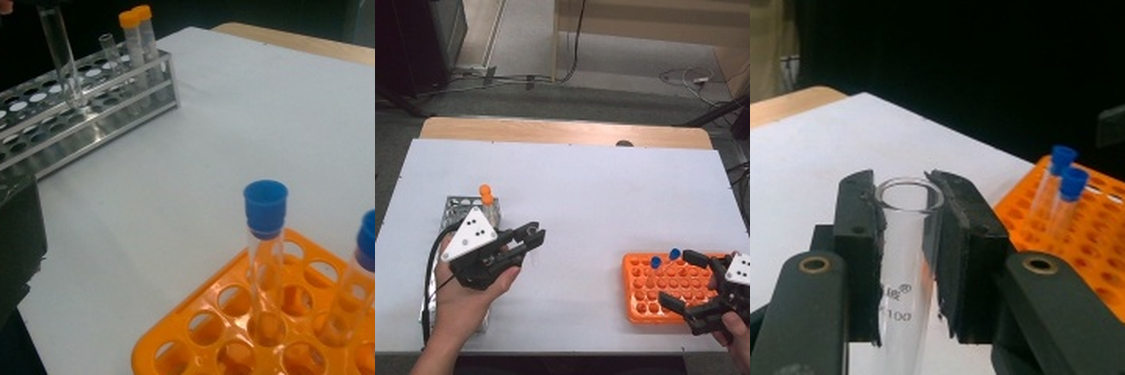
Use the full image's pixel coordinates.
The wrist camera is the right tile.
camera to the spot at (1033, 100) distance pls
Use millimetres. 1135
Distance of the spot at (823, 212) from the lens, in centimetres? 38.4
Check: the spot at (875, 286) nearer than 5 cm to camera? No
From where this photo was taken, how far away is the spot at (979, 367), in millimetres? 285
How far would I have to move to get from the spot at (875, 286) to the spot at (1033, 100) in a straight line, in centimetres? 111.5
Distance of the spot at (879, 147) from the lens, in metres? 0.523
